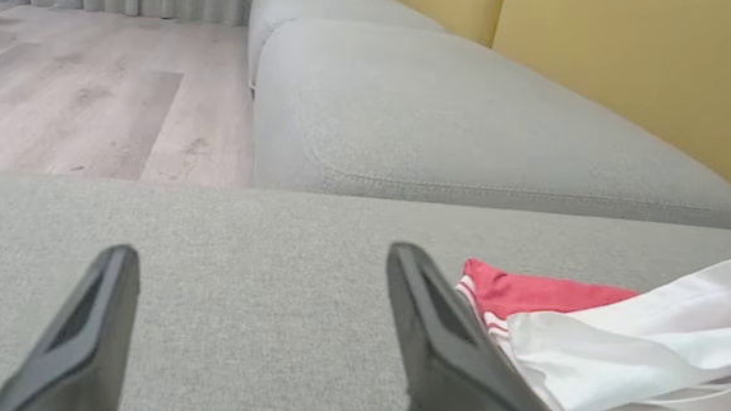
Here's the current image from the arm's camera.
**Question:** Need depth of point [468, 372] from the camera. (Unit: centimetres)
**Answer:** 9.1 cm

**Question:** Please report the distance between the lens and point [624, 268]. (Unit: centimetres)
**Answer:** 44.1 cm

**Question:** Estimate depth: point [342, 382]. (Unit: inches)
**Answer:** 11.1 in

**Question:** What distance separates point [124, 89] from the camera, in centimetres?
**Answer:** 202.7 cm

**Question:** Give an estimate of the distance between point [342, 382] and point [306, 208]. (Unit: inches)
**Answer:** 7.7 in

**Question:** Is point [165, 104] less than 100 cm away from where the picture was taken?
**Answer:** no

